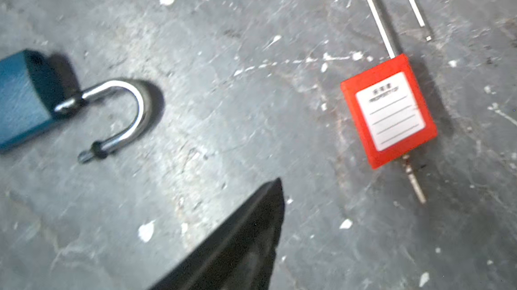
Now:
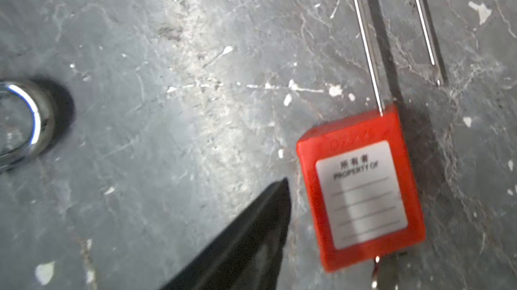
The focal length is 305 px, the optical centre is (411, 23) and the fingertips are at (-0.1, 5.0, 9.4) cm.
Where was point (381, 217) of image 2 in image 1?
[406, 123]
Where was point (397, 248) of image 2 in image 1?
[420, 145]
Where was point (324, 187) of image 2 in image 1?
[363, 109]
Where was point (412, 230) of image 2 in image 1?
[428, 129]
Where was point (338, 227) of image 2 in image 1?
[377, 135]
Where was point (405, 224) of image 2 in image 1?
[422, 125]
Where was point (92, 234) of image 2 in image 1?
[184, 193]
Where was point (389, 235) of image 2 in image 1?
[413, 135]
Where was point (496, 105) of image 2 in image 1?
[470, 50]
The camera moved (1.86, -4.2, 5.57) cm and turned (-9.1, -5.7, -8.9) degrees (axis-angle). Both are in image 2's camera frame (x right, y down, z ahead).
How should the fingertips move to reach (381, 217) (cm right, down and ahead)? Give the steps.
Same point in image 1: (406, 123)
Lens distortion: small
With the camera's turn undone = (406, 123) rotated by (9.1, 5.7, 8.9) degrees = (425, 72)
Parallax in y = 72 - 217 = -145 px
Pixels from centre = 72 - 23 = 49 px
Depth = (focal length * move down - pixels from centre * move ahead) / parallax = (305 * (-4.2) - 49 * 5.57) / (-145) = (-1281 - 272.93) / (-145) = -1553.93 / (-145) = 10.7 cm
Right of the camera ≈ -1.0 cm
Down from the camera ≈ 6.4 cm
From the fingertips = (right, down, depth) - fingertips = (-1.0, 6.4, 10.7) - (-0.1, 5.0, 9.4) = (-0.9, 1.4, 1.3) cm
Between the fingers? maybe
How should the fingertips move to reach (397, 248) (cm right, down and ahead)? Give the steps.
Same point in image 1: (420, 145)
Lens distortion: small
With the camera's turn undone = (420, 145) rotated by (9.1, 5.7, 8.9) degrees = (435, 95)
Parallax in y = 95 - 248 = -153 px
Pixels from centre = 95 - 23 = 72 px
Depth = (focal length * move down - pixels from centre * move ahead) / parallax = (305 * (-4.2) - 72 * 5.57) / (-153) = (-1281 - 401.04) / (-153) = -1682.04 / (-153) = 11.0 cm
Right of the camera ≈ -0.5 cm
Down from the camera ≈ 7.6 cm
From the fingertips = (right, down, depth) - fingertips = (-0.5, 7.6, 11.0) - (-0.1, 5.0, 9.4) = (-0.4, 2.6, 1.6) cm
Between the fingers? no
